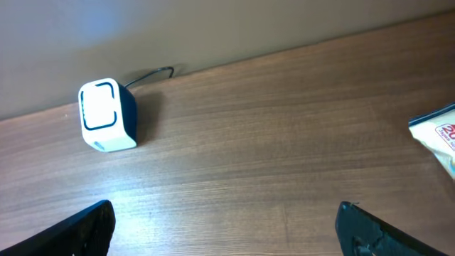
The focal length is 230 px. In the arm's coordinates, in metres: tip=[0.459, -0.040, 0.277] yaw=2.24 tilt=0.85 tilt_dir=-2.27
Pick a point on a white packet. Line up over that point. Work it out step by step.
White packet: at (437, 135)
Going straight down, the gripper lands at: (266, 222)
Offset right in the picture: about 0.237 m
Offset up in the picture: about 0.110 m
Picture right, in the arm's axes = (cos(yaw), sin(yaw)) = (cos(2.24), sin(2.24)) = (-0.620, 0.784)
Picture up, in the arm's axes = (-sin(yaw), cos(yaw)) = (-0.784, -0.620)
Move = offset right * picture right + offset up * picture up = 0.237 * (-0.620, 0.784) + 0.110 * (-0.784, -0.620) = (-0.233, 0.118) m
Target = tip + move = (0.459, -0.040) + (-0.233, 0.118) = (0.226, 0.078) m
Length of the move = sqrt((-0.233)^2 + 0.118^2) = 0.261 m
Lined up already (within 0.02 m)? 0.261 >= 0.02, so no
